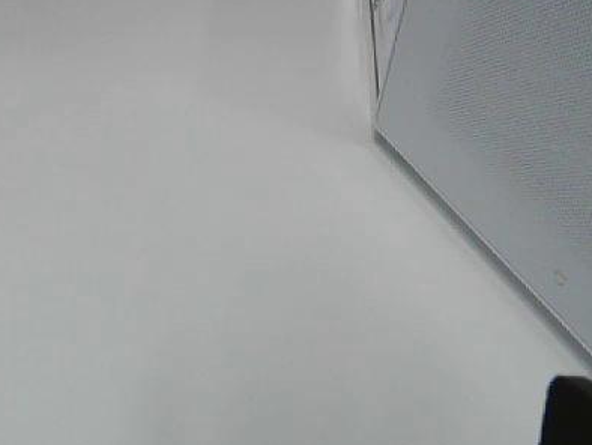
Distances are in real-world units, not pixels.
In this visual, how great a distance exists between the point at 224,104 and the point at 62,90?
4.81 inches

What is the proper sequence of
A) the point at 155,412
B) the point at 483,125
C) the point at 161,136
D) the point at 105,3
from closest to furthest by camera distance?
the point at 155,412
the point at 483,125
the point at 161,136
the point at 105,3

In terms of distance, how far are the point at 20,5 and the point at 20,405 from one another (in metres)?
0.388

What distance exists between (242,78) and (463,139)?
19.0 centimetres

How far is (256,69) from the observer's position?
58.7 cm

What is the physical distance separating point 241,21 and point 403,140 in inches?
7.90

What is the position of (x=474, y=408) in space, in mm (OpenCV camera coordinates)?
(93, 97, 395)

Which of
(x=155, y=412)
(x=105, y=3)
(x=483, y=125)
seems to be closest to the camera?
(x=155, y=412)

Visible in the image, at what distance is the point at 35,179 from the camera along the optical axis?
482 millimetres

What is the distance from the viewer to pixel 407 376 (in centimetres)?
40.4

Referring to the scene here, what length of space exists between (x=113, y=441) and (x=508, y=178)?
0.264 meters

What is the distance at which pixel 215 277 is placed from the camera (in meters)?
0.439

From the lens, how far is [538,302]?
0.448 metres

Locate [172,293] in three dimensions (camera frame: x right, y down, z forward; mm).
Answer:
(-72, 42, 427)

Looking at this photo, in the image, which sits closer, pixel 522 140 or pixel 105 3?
pixel 522 140

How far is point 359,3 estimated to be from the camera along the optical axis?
0.664 metres

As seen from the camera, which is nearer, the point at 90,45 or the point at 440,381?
the point at 440,381

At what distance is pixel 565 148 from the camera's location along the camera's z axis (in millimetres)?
396

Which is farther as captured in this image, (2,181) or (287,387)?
(2,181)

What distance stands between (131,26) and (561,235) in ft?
1.256

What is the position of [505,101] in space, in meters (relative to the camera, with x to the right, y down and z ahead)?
(0.116, -0.067, 0.428)

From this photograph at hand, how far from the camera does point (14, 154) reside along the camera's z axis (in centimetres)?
49.7

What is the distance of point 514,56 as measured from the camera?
1.360 feet
